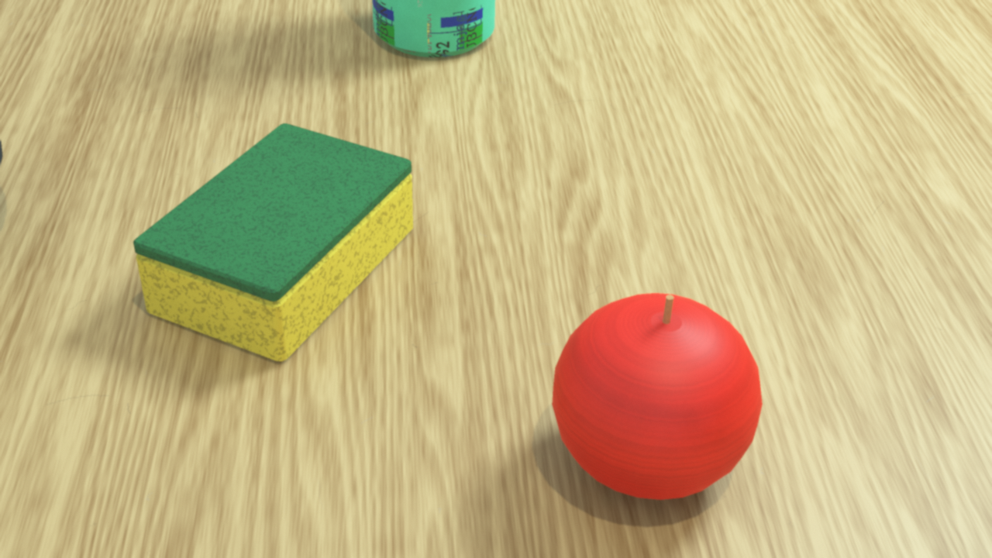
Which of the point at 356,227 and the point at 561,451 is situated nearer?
the point at 561,451

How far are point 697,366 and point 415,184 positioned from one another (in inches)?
8.87

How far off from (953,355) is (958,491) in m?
0.075

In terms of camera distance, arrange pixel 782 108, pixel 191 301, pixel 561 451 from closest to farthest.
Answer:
pixel 561 451 → pixel 191 301 → pixel 782 108

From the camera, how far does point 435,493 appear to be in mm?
418

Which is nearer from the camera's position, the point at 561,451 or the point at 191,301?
the point at 561,451

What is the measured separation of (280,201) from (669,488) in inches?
7.94

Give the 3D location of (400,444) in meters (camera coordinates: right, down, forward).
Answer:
(-0.035, 0.060, 0.436)

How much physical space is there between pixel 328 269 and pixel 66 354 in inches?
4.20

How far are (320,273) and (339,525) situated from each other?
4.30 inches

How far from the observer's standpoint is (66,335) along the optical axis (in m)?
0.478

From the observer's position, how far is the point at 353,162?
0.515 m

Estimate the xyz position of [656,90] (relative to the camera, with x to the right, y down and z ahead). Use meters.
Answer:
(0.086, -0.101, 0.647)

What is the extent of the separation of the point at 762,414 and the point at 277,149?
233 mm

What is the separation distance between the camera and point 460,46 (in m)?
0.664

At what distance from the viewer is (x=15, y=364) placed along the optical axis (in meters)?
0.464

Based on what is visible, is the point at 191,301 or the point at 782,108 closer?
the point at 191,301

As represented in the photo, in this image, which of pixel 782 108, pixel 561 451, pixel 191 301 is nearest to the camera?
pixel 561 451

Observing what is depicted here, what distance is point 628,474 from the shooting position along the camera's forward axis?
0.388 m

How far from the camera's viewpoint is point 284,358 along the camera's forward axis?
0.467 m

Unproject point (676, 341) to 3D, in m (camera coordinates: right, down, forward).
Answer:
(0.058, 0.020, 0.386)

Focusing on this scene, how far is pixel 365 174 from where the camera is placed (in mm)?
508

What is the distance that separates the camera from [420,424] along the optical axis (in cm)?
44.4
